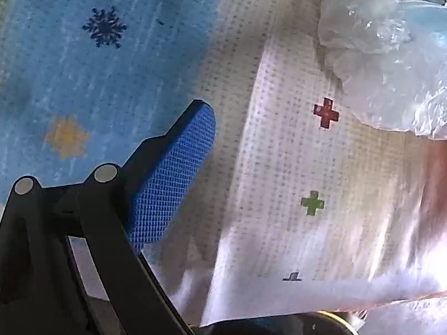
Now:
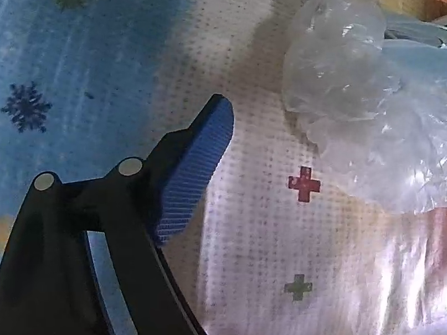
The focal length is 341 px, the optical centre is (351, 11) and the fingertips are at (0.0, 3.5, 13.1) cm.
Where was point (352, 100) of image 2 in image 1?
[372, 35]
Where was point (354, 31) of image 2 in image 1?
out of view
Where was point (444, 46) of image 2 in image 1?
out of view
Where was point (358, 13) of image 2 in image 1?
out of view
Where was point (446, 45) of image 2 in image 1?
out of view
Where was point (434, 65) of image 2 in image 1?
[440, 25]
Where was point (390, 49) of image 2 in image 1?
[405, 6]
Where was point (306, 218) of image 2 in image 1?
[325, 142]
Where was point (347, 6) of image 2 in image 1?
out of view
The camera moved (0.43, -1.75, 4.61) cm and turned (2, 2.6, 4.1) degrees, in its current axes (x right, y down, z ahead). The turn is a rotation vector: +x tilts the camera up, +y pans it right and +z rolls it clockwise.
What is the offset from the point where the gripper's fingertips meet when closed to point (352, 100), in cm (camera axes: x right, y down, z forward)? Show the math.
Same point in image 1: (372, 35)
Lens distortion: small
With the camera's turn undone = (372, 35) rotated by (-2, -2.6, -4.1) degrees = (359, 46)
Disparity in y = 46 - 100 = -54 px
Pixels from centre = 46 - 11 = 35 px
Depth = (focal length * move down - pixels from centre * move ahead) / disparity = (341 * (-1.75) - 35 * 4.61) / (-54) = (-596.75 - 161.35) / (-54) = -758.1 / (-54) = 14.0 cm
Right of the camera = (x - centre x) * depth / focal length = (352 - 351) * 14.0 / 341 = 0.0 cm
Down from the camera = (y - centre y) * depth / focal length = (100 - 11) * 14.0 / 341 = 3.7 cm
From the fingertips = (right, down, depth) - fingertips = (0.0, 3.7, 14.0) - (0.0, 3.5, 13.1) = (0.0, 0.2, 0.9) cm
Between the fingers? maybe
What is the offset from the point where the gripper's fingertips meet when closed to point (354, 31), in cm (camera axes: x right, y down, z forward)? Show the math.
Same point in image 1: out of view, so can't triangulate
Depth ≈ 15.9 cm
Right of the camera = (x - centre x) * depth / focal length = (354 - 351) * 15.9 / 341 = 0.1 cm
Down from the camera = (y - centre y) * depth / focal length = (31 - 11) * 15.9 / 341 = 0.9 cm
From the fingertips = (right, down, depth) - fingertips = (0.1, 0.9, 15.9) - (0.0, 3.5, 13.1) = (0.1, -2.6, 2.8) cm
Between the fingers? no
